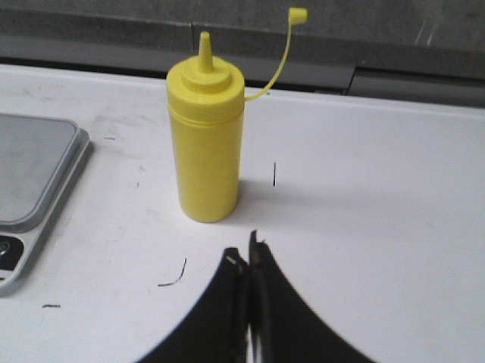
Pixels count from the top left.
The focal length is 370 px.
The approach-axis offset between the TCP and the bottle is 174 mm.
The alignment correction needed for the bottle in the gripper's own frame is 30 mm left and 36 mm up.
